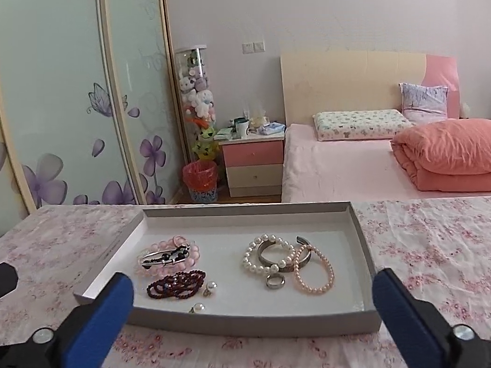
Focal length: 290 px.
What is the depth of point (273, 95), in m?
2.21
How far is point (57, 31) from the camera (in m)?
0.97
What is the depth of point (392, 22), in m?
1.81
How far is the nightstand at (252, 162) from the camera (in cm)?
214.7
